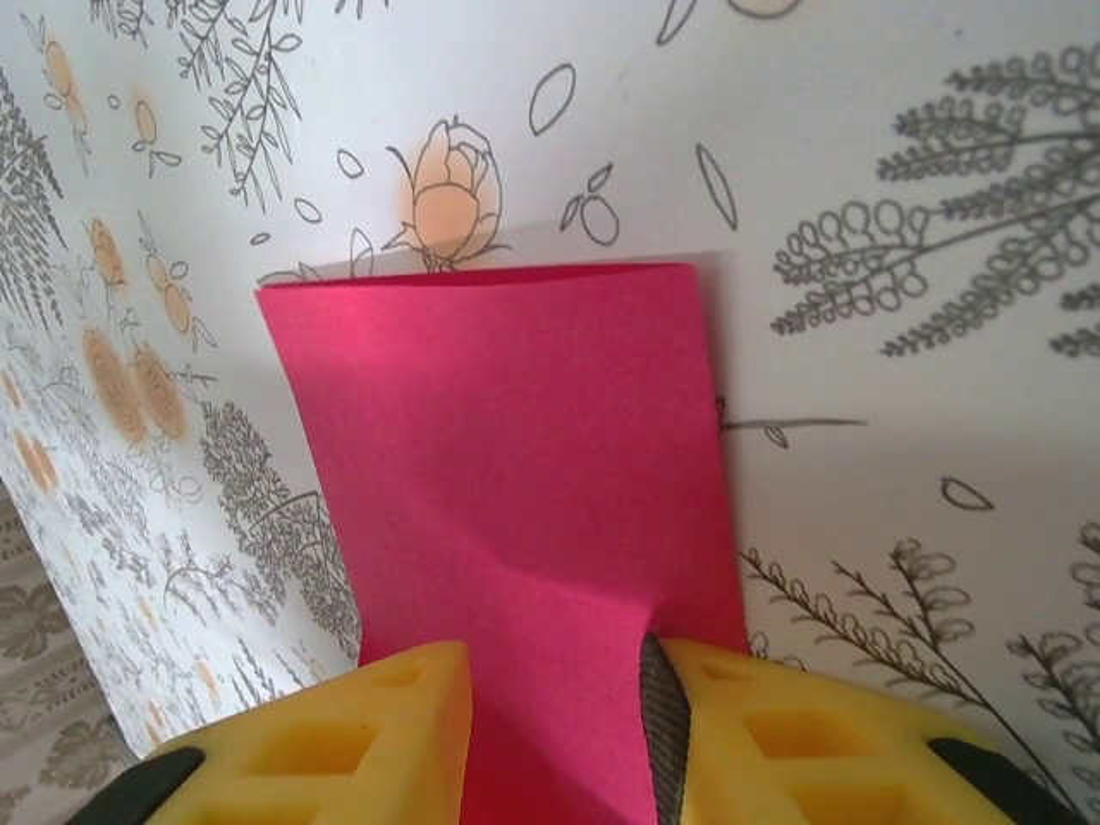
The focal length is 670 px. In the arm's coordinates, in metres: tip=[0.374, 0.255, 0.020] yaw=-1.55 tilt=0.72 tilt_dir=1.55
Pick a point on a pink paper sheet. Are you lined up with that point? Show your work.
Pink paper sheet: at (509, 421)
Where the gripper would land, going straight down: (594, 640)
Offset right in the picture ≈ -0.014 m
Offset up in the picture ≈ 0.032 m
Picture right, in the arm's axes = (cos(yaw), sin(yaw)) = (cos(-1.55), sin(-1.55)) = (0.021, -1.000)
Picture up, in the arm's axes = (-sin(yaw), cos(yaw)) = (1.000, 0.021)
Move = offset right × picture right + offset up × picture up = -0.014 × (0.021, -1.000) + 0.032 × (1.000, 0.021) = (0.032, 0.015) m
New position = tip + move = (0.374, 0.255) + (0.032, 0.015) = (0.406, 0.270) m
Length of the move = √(0.032² + 0.015²) = 0.035 m
Lined up (within 0.02 m)? 0.035 ≥ 0.02, so no
